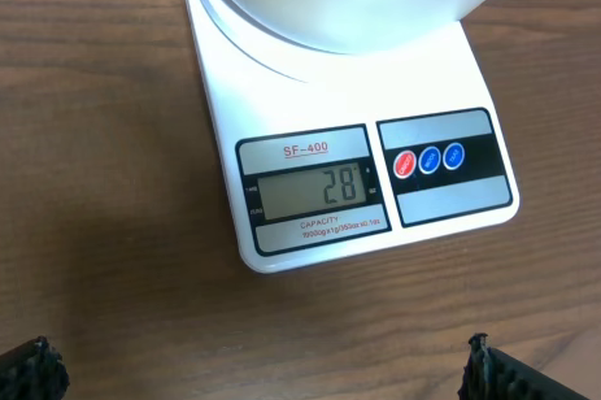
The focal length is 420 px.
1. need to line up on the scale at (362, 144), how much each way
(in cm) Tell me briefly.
Correction is 4.8 centimetres right and 1.5 centimetres up.
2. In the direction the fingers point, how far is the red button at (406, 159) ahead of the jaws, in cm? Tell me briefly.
I'd say 13.5 centimetres.
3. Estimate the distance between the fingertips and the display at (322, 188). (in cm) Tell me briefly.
approx 12.1 centimetres
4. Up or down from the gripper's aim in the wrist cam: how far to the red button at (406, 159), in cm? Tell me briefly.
0.7 centimetres up.
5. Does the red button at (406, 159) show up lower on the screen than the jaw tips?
No.
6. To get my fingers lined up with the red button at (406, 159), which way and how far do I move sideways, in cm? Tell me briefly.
I'd say 7.1 centimetres right.
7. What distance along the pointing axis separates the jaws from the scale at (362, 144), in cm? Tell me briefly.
Estimated 13.5 centimetres.
